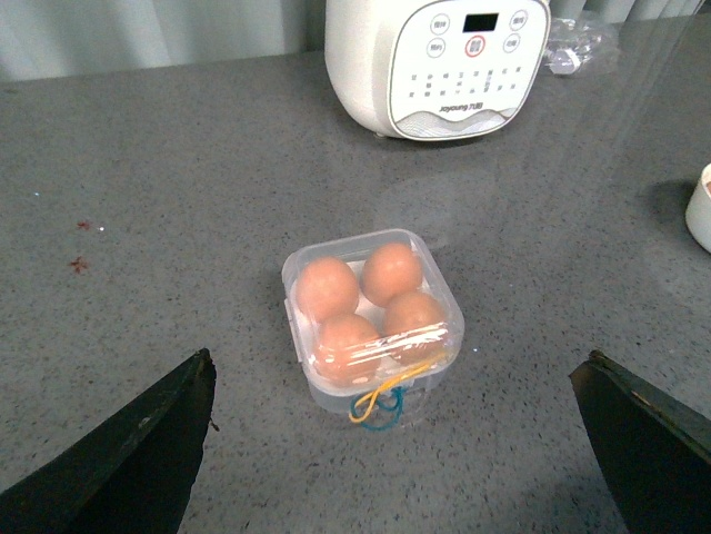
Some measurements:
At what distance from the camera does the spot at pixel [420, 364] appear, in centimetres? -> 26.3 cm
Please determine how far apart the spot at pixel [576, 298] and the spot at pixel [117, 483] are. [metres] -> 0.358 m
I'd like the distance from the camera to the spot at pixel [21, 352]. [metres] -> 0.299 m
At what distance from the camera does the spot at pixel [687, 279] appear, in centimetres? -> 37.2 cm
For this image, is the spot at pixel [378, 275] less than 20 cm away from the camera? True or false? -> false
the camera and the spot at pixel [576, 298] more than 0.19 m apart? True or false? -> true
